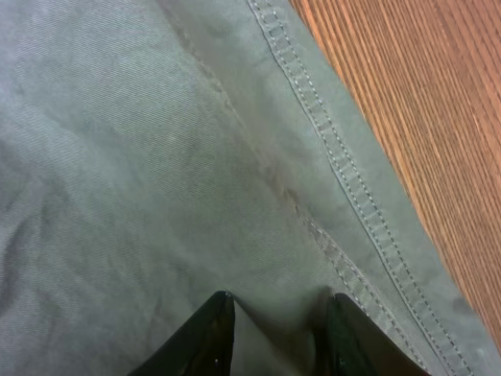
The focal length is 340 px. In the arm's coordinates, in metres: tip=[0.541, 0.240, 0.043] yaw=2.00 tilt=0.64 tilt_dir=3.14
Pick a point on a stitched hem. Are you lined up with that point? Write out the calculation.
Stitched hem: pixel (342, 165)
Where the gripper would land if lowered vertically: (253, 293)
Error right in the image ≈ 0.041 m
Error up in the image ≈ 0.052 m
Image right, in the arm's axes = (cos(yaw), sin(yaw)) = (cos(2.00), sin(2.00)) = (-0.416, 0.909)
Image up, in the arm's axes = (-sin(yaw), cos(yaw)) = (-0.909, -0.416)
Move = error right × image right + error up × image up = 0.041 × (-0.416, 0.909) + 0.052 × (-0.909, -0.416) = (-0.064, 0.016) m
New position = tip + move = (0.541, 0.240) + (-0.064, 0.016) = (0.477, 0.256) m
Distance to move = √((-0.064)² + 0.016²) = 0.066 m
Lined up (within 0.02 m)? 0.066 ≥ 0.02, so no
